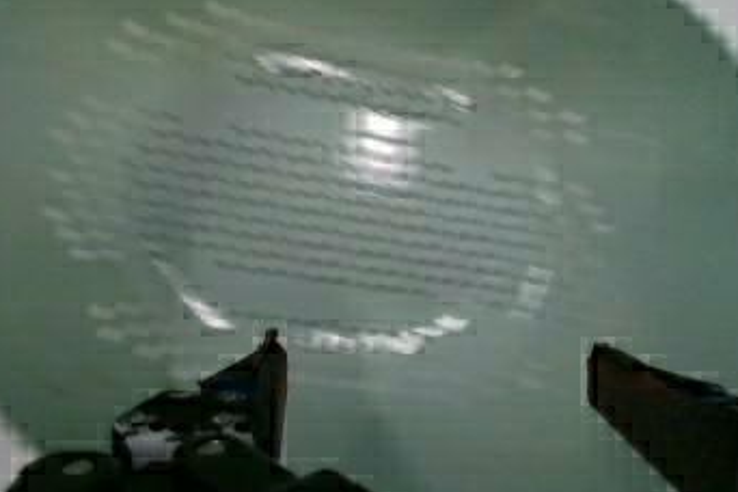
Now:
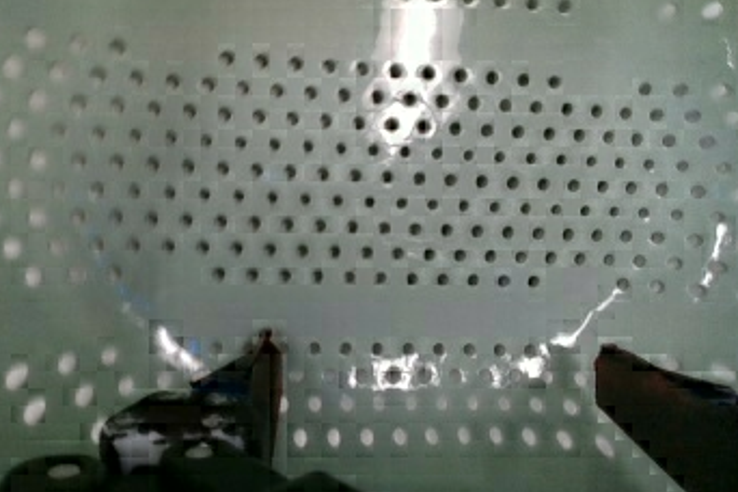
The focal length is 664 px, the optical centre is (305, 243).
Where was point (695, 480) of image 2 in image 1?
on the gripper
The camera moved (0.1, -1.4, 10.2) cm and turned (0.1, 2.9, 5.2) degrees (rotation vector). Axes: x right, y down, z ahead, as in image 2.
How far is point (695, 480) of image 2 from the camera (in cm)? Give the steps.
Match in image 1: it moves with the camera, so can't triangulate
Estimated depth ≈ 13.0 cm
